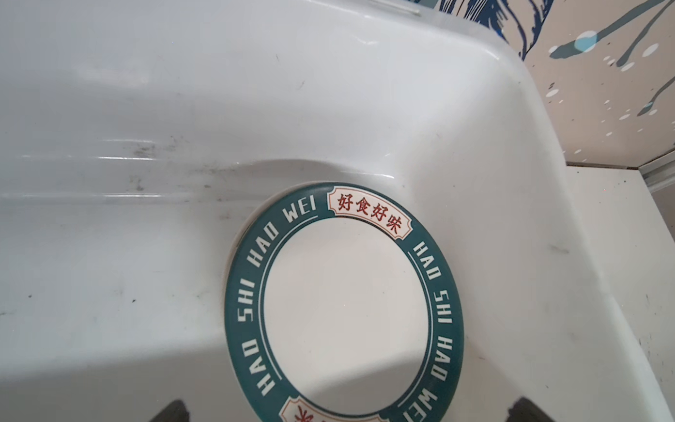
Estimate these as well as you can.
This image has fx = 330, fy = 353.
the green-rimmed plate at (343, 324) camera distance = 0.220 metres
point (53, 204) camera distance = 0.231 metres
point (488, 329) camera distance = 0.247 metres
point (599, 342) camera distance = 0.175 metres
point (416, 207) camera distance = 0.320 metres
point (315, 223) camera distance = 0.244 metres
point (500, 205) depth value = 0.239 metres
